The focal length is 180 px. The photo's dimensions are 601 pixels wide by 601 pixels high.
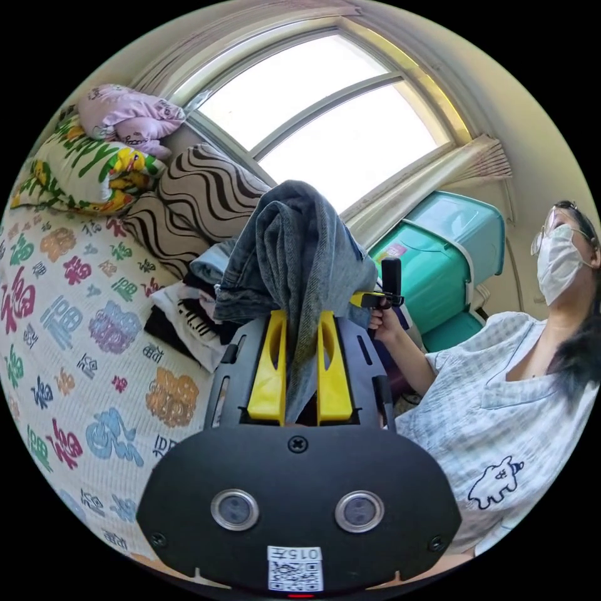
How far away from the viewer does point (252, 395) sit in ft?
0.219

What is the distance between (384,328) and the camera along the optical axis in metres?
0.362

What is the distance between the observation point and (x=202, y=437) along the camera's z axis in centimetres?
4.4

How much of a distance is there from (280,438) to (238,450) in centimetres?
1.5

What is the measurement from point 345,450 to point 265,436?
0.085ft

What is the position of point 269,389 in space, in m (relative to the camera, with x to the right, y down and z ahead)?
(-0.014, 0.035, 0.070)

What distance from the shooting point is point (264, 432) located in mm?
48

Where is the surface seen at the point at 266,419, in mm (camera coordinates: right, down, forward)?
(-14, 45, 60)

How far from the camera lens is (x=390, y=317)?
34.8cm

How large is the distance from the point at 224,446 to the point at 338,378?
5.4 cm

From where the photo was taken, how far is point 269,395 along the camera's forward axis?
0.067 metres

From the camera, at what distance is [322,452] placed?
43 mm

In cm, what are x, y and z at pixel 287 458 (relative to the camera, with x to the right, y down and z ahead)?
(-0.5, 4.6, 4.1)

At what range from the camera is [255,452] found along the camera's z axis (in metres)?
0.042

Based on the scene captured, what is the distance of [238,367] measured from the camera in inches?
3.04

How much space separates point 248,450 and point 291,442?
0.014 metres
